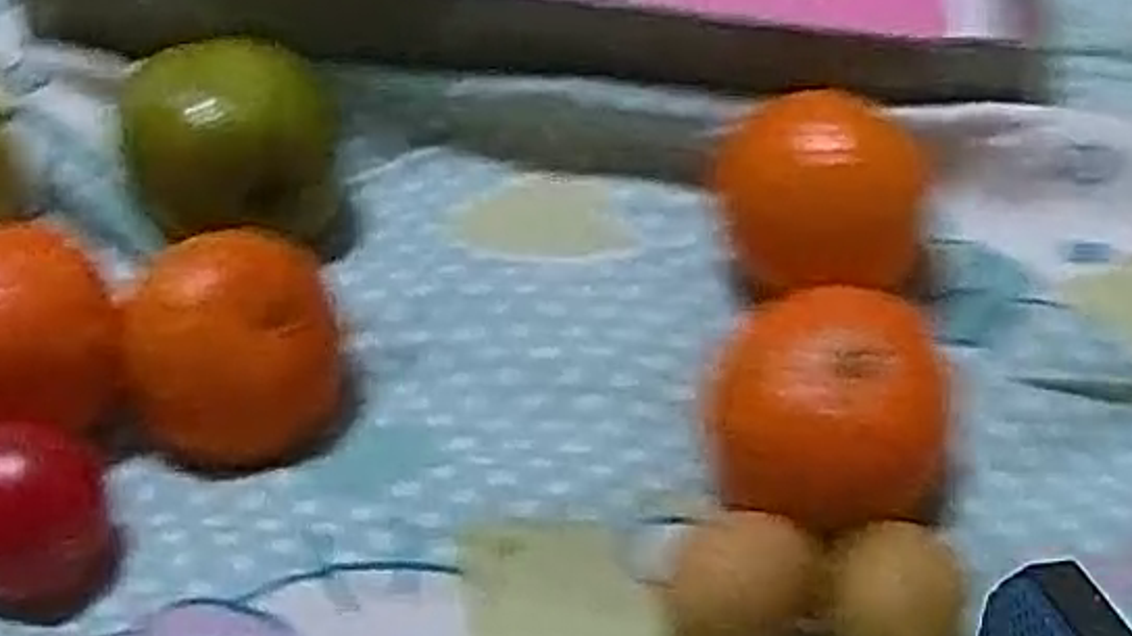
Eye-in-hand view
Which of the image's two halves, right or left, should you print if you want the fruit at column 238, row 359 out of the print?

Right.

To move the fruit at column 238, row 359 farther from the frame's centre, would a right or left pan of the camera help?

Right.

